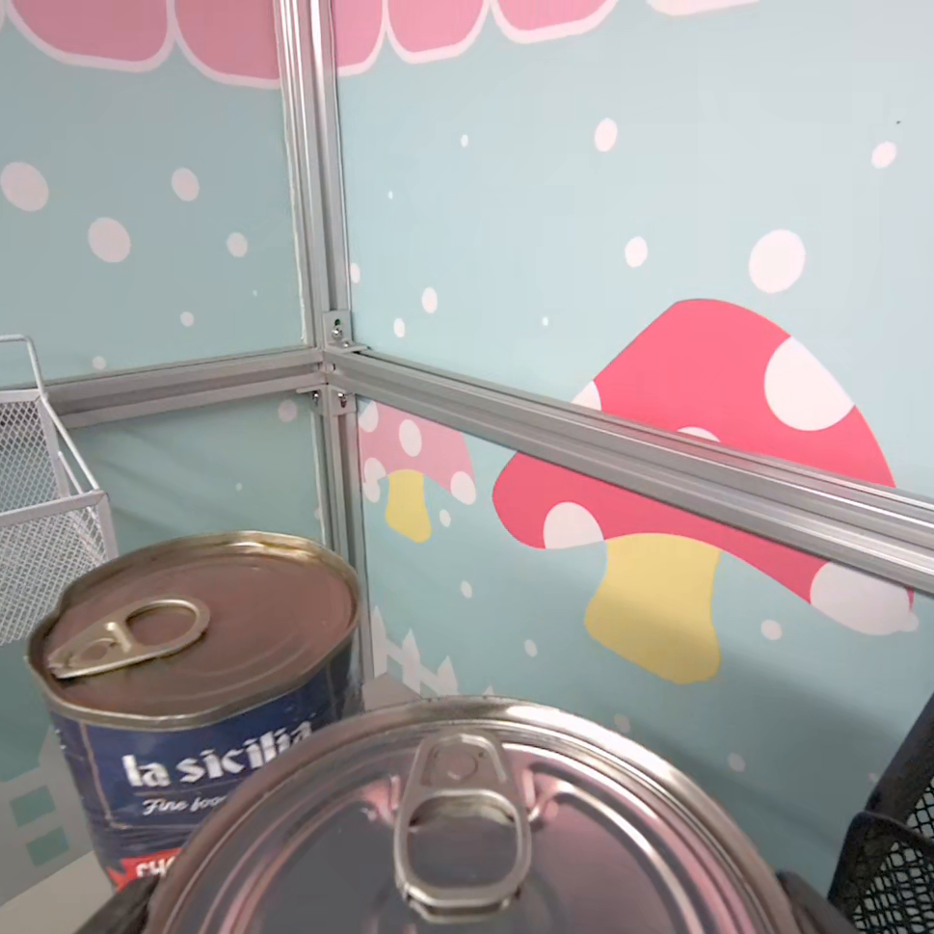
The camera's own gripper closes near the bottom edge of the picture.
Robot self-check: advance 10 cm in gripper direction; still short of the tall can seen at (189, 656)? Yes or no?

no

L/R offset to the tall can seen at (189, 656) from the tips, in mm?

59 mm left, roughly.

